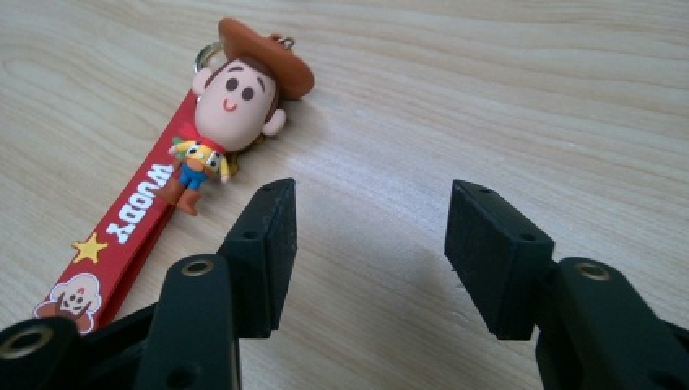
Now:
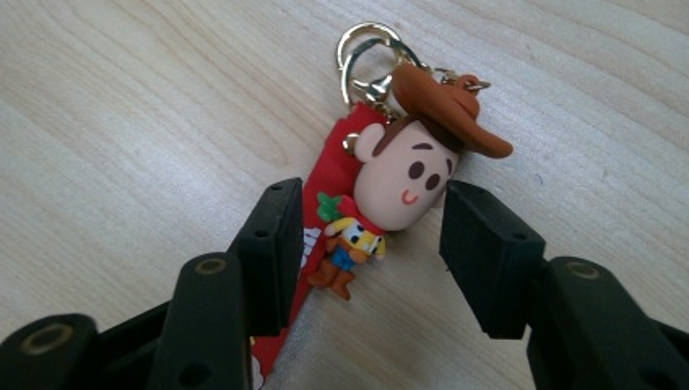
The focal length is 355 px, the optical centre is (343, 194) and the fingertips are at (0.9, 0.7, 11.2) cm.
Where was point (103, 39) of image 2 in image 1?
[25, 85]
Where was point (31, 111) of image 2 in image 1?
out of view
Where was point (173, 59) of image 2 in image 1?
[77, 87]
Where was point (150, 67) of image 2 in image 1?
[58, 95]
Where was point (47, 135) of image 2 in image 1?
out of view
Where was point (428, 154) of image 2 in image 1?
[241, 73]
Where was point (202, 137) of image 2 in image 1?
[91, 132]
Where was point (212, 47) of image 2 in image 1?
[108, 76]
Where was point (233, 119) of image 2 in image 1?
[118, 116]
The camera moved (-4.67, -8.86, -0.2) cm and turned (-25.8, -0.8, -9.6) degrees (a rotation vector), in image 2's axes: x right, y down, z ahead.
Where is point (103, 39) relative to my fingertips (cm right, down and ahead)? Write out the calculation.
Same point in image 1: (25, 85)
Lens distortion: small
Without the rotation = (25, 85) rotated by (25.8, 0.8, 9.6) degrees = (-30, -211)
Parallax in y = -211 - 39 = -250 px
Pixels from centre = -211 - 194 = -405 px
Depth = (focal length * move down - pixels from centre * move ahead) / parallax = (355 * (-8.86) - (-405) * (-0.2)) / (-250) = (-3145.3 - 81) / (-250) = -3226.3 / (-250) = 12.9 cm
Right of the camera ~ -8.9 cm
Down from the camera ~ -5.7 cm
Offset = (right, down, depth) - fingertips = (-8.9, -5.7, 12.9) - (0.9, 0.7, 11.2) = (-9.8, -6.4, 1.7) cm
If I closed now, would that point be between the fingertips? no
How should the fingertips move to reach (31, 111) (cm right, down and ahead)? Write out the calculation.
Same point in image 1: out of view, so can't triangulate
Depth ~ 12.9 cm
Right of the camera ~ -11.5 cm
Down from the camera ~ -3.1 cm
Offset = (right, down, depth) - fingertips = (-11.5, -3.1, 12.9) - (0.9, 0.7, 11.2) = (-12.4, -3.8, 1.7) cm
If I closed now, would that point be between the fingertips? no
